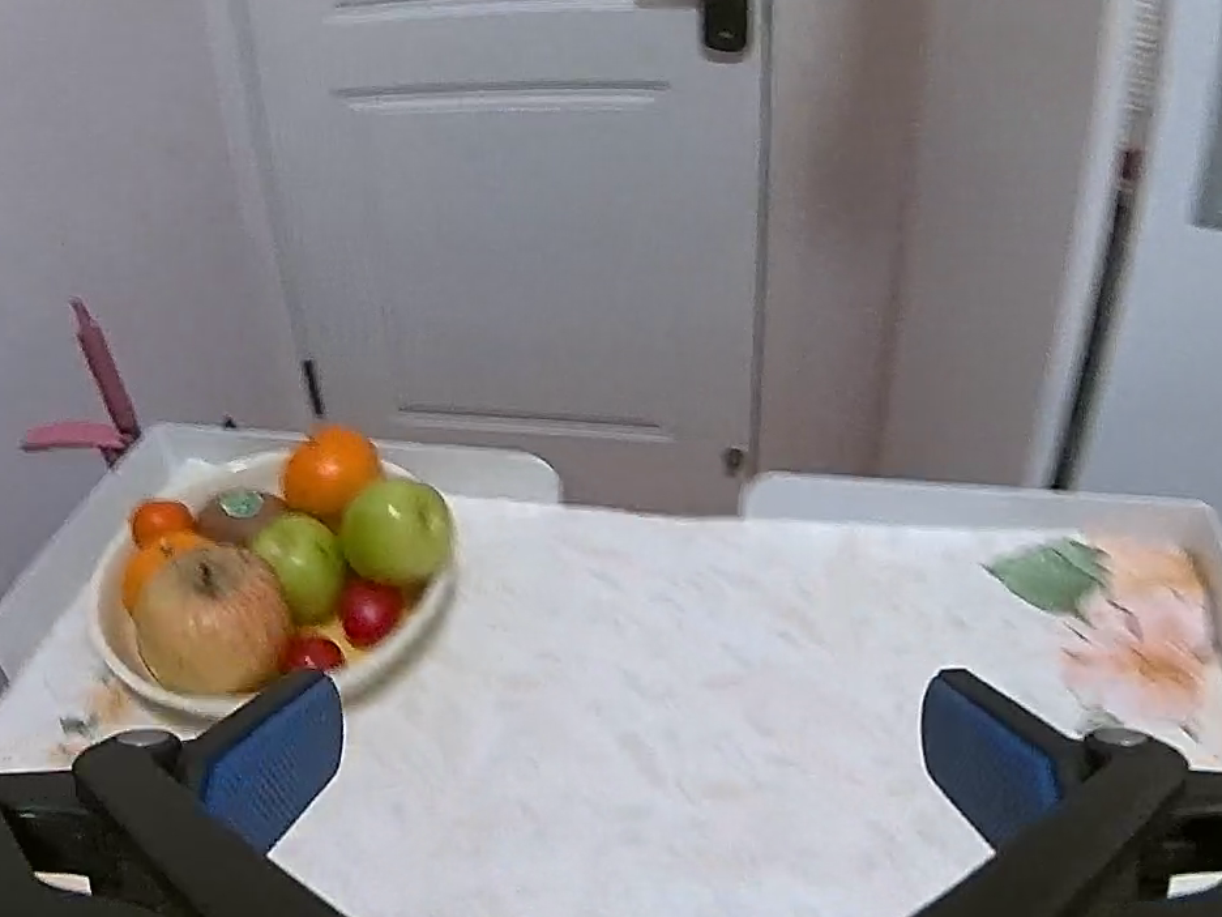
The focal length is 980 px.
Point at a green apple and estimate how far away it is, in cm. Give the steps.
Position in the image: (398, 523)
Edges: (340, 532), (452, 532)
Size in pixels = 452 - 340 = 112 px
Physical size: about 5.5 cm
Depth = focal length * physical size / size in pixels = 980 * 5.5 / 112 = 48.1 cm
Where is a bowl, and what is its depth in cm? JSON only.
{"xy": [115, 647], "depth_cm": 43.0}
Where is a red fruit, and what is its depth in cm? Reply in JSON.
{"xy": [368, 611], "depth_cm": 45.5}
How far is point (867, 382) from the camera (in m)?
1.450
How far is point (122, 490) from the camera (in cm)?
53.7
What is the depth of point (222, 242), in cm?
139.6
